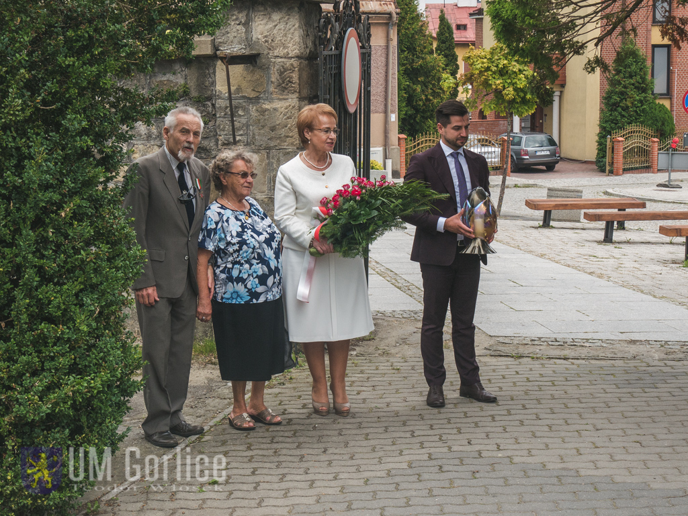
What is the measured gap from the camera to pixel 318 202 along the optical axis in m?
5.08

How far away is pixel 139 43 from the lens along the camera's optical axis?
371 cm

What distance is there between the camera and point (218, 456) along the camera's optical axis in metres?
4.53

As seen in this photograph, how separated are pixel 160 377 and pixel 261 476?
3.10 feet

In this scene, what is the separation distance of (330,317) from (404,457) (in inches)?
44.1

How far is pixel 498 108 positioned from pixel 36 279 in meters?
18.4

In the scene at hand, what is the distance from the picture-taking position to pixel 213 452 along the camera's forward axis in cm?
460

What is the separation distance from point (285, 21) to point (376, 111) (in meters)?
26.0

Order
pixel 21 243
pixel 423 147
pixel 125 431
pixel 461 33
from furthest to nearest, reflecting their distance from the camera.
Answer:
pixel 461 33
pixel 423 147
pixel 125 431
pixel 21 243

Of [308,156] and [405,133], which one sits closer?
[308,156]

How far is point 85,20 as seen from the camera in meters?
3.33

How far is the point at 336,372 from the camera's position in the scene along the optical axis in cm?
531

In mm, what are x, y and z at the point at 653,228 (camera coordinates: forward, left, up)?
(16453, -6648, 635)

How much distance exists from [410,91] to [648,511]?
38.7 m

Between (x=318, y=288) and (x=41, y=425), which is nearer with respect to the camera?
(x=41, y=425)

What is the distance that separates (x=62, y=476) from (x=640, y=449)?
3.24 metres

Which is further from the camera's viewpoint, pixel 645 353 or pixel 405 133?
pixel 405 133

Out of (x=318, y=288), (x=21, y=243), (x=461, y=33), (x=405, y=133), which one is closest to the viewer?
(x=21, y=243)

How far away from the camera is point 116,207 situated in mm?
3615

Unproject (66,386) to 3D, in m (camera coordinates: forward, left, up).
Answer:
(3.28, 1.19, -0.55)

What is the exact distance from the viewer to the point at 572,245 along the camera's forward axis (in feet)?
44.8

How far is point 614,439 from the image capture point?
4.71 meters

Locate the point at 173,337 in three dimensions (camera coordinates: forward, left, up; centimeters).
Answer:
(486, 108, -50)
